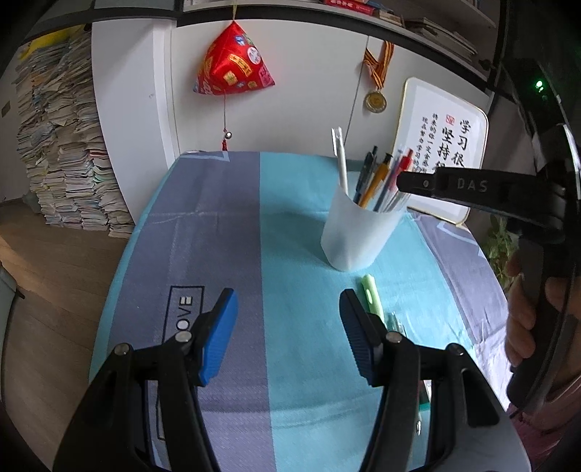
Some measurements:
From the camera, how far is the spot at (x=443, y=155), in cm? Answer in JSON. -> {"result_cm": 31.1}
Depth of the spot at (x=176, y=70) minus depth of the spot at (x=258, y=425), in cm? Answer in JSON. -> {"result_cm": 28.1}
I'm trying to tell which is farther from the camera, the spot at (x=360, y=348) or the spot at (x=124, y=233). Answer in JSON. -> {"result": "spot at (x=124, y=233)"}
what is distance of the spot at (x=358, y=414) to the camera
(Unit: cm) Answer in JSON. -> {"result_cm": 14.5}
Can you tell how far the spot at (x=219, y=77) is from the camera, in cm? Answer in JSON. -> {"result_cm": 33.7}
